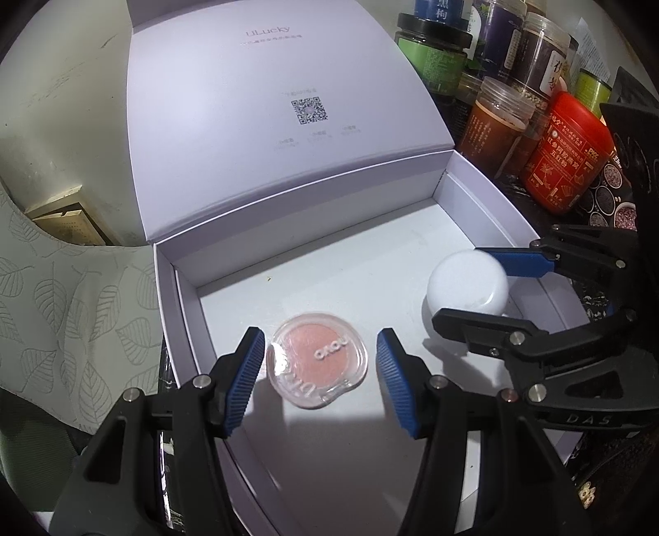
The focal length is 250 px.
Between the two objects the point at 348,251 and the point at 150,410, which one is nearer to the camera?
the point at 150,410

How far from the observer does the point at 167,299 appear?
108mm

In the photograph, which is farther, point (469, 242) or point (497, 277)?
point (469, 242)

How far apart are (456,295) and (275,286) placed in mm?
112

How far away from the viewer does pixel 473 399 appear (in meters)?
0.068

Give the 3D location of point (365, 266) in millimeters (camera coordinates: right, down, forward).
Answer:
(31, 1, 177)

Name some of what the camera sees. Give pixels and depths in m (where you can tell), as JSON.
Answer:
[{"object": "white rounded case", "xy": [467, 282], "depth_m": 0.122}, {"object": "leaf-patterned cushion", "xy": [61, 309]}, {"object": "red canister", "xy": [564, 152]}, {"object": "pale lilac gift box", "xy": [166, 297], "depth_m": 0.108}]

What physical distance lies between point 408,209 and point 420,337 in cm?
11.0

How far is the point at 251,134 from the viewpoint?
128 mm

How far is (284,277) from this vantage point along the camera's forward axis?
170 millimetres

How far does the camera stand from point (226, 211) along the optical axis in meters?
0.126

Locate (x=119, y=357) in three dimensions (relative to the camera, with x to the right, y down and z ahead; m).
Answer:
(-0.425, 0.195, 0.378)

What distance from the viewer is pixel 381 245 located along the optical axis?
0.612ft

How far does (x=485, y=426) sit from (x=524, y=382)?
0.023 meters

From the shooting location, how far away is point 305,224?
0.166 metres

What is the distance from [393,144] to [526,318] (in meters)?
0.172

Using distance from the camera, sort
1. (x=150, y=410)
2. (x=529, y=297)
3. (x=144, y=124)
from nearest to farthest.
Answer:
(x=150, y=410) < (x=144, y=124) < (x=529, y=297)

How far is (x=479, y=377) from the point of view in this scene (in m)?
0.135
